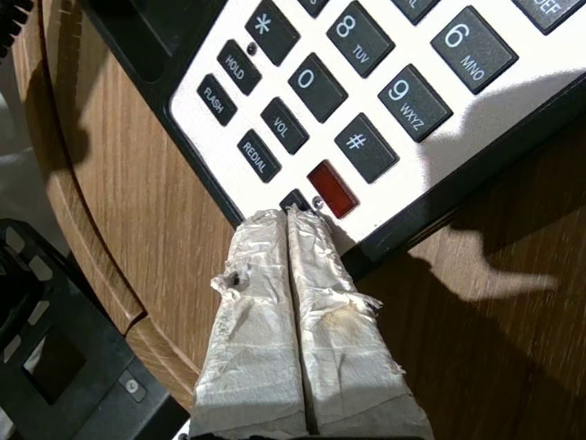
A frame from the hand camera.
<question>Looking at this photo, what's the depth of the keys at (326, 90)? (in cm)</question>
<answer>About 12.8 cm from the camera.</answer>
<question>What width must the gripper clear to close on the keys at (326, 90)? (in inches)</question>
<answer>0.4 in</answer>
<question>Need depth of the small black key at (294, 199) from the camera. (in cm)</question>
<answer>About 14.0 cm.</answer>
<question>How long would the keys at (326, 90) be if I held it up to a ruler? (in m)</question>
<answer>I make the keys at (326, 90) about 0.017 m.</answer>
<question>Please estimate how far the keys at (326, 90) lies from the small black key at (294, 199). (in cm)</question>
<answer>Around 3.3 cm.</answer>
